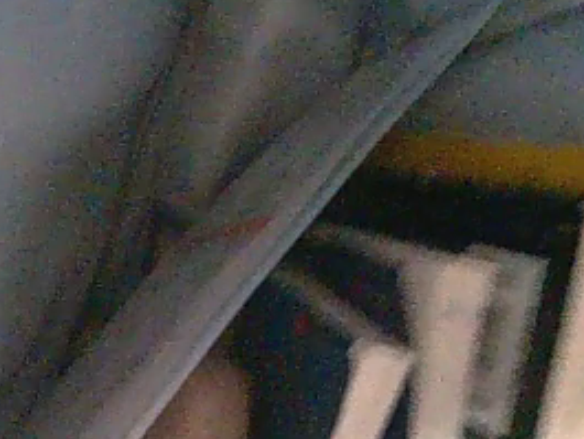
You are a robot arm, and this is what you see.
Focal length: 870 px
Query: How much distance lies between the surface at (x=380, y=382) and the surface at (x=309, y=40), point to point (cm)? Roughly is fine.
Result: 11
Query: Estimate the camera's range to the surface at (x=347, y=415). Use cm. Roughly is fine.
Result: 16
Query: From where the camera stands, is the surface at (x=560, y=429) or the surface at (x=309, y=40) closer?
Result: surface at (x=560, y=429)
